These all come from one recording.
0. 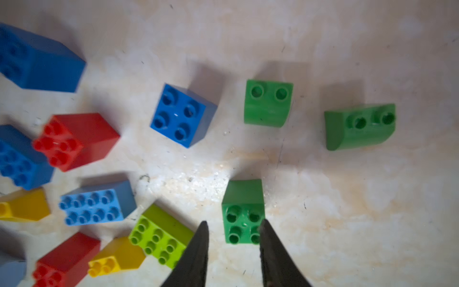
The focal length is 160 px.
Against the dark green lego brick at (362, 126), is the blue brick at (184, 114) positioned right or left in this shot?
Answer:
left
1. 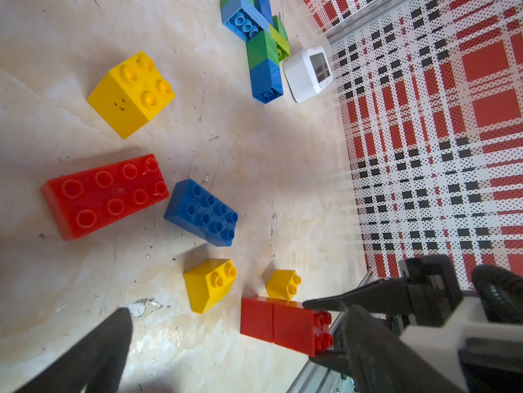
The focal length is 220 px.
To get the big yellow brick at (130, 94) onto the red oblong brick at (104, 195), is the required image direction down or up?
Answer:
down
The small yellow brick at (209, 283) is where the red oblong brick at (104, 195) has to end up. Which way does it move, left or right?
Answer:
right
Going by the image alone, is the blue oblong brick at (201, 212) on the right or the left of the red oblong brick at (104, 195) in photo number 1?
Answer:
right
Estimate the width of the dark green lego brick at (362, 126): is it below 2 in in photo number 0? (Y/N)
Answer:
Y
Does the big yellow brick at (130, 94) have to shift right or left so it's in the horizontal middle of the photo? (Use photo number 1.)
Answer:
right
